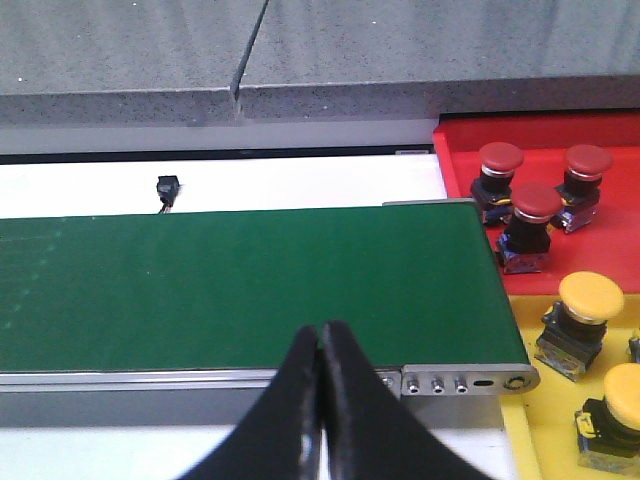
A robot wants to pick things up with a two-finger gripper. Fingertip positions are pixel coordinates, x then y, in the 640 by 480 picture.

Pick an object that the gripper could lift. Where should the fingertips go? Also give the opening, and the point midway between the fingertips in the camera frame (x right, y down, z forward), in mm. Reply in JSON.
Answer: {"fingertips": [[534, 300], [626, 342]], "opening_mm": 60, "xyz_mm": [179, 63, 340]}

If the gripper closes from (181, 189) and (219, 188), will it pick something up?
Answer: No

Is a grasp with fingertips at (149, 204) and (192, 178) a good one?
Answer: No

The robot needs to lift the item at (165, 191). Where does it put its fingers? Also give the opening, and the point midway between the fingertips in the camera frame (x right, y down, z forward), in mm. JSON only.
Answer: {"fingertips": [[139, 191], [198, 189]], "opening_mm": 66, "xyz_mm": [-164, -42, 548]}

